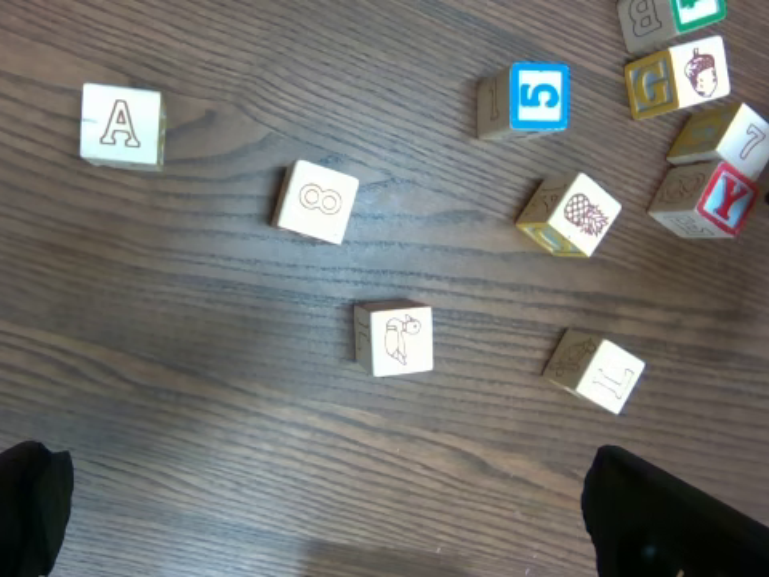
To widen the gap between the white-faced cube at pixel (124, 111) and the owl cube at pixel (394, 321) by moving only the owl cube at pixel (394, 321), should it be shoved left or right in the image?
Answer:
right
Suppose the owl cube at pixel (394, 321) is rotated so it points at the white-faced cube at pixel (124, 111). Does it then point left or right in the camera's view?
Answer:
left
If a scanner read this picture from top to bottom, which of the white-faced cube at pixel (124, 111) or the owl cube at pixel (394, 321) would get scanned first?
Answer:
the white-faced cube
